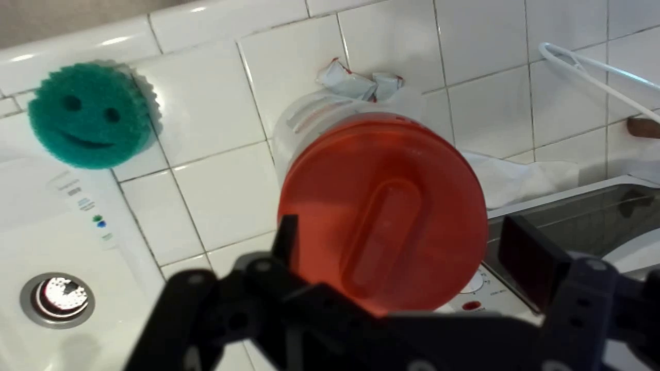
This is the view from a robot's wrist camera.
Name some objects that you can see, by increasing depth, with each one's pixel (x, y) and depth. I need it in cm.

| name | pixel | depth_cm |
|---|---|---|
| clear container with red lid | [392, 217] | 19.2 |
| green smiley sponge | [89, 116] | 35.2 |
| crumpled white wrapper | [342, 82] | 41.9 |
| crumpled white wrapper | [388, 83] | 43.2 |
| white plastic hanger | [548, 50] | 46.6 |
| white paper towel | [502, 183] | 49.1 |
| white sink | [54, 216] | 58.8 |

